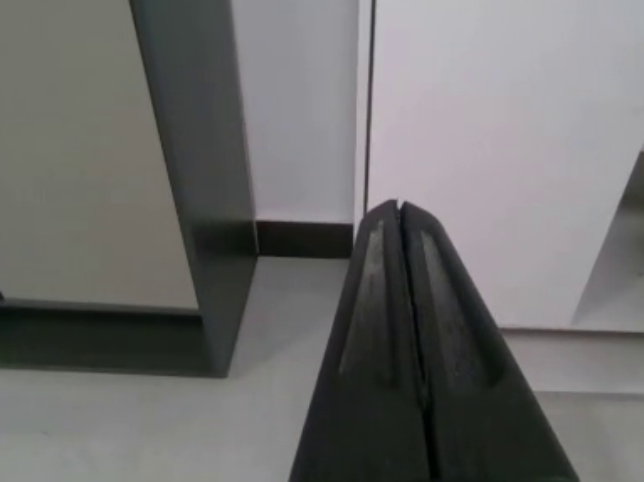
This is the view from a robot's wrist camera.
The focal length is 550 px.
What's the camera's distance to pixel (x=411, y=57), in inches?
16.0 inches.
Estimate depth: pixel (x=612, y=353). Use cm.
65.6 centimetres.
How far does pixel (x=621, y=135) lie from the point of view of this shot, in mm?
426 millimetres.
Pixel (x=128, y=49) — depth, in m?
0.423 metres.
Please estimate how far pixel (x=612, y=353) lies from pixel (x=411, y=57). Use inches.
18.7 inches.
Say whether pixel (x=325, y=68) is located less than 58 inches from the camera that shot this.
Yep.
